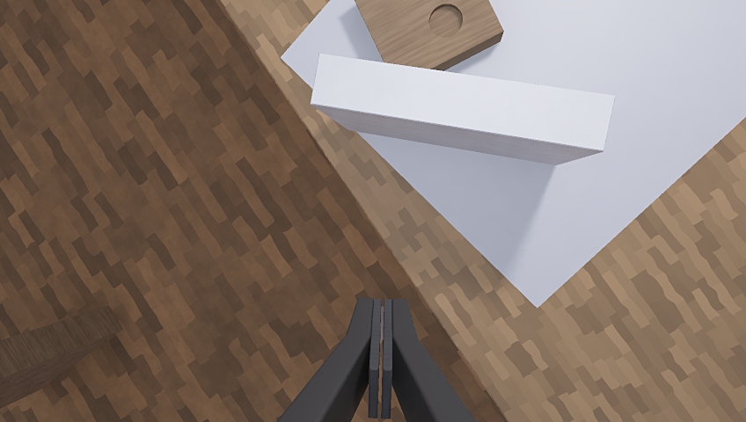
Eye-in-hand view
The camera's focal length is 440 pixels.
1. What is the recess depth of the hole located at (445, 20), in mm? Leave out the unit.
7
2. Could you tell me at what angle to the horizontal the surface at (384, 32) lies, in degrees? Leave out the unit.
0
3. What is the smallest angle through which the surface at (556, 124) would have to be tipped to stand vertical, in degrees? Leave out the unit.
90
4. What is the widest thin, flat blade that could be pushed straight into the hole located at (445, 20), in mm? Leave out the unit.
34
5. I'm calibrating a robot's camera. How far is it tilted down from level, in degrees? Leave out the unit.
80
